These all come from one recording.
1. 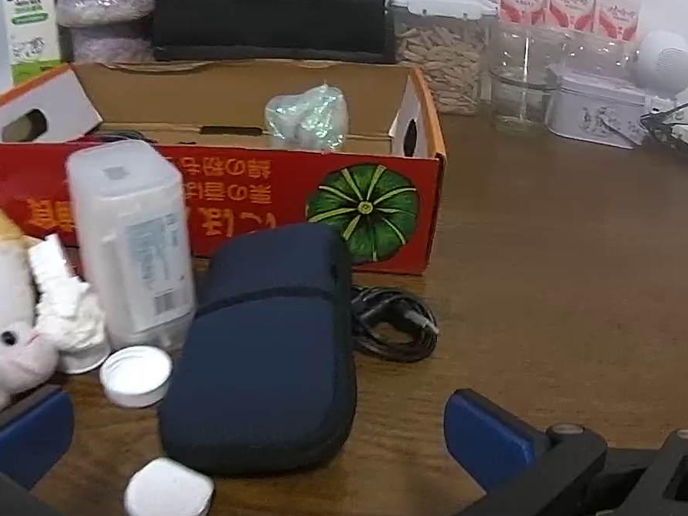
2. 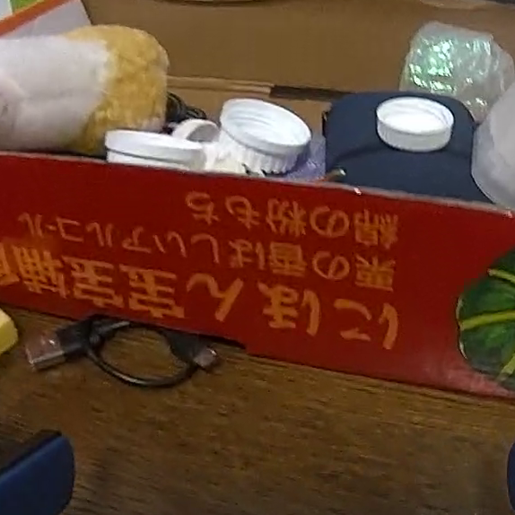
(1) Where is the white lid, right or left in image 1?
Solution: left
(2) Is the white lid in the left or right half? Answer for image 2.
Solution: right
